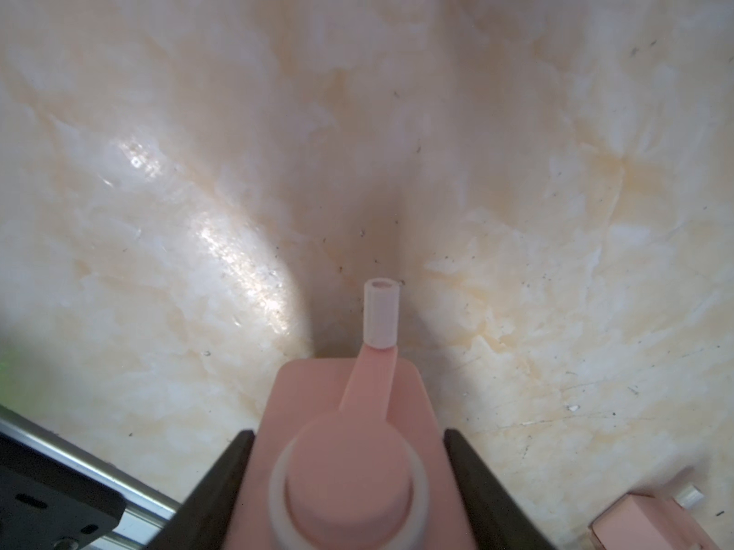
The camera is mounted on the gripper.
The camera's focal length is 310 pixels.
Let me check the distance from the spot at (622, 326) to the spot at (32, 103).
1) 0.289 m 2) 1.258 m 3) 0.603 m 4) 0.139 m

1)

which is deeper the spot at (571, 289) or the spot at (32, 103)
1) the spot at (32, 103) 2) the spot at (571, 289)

2)

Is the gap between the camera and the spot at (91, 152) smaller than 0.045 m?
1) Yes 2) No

2)

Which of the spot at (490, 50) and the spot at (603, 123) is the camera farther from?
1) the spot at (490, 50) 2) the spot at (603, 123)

2)

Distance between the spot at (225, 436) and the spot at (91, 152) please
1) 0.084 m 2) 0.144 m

2)

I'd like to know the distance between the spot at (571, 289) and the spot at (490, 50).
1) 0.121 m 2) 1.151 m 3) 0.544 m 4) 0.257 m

1)

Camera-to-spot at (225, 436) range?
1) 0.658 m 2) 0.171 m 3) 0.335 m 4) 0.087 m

2)

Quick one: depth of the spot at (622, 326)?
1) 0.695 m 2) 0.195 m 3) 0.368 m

2)

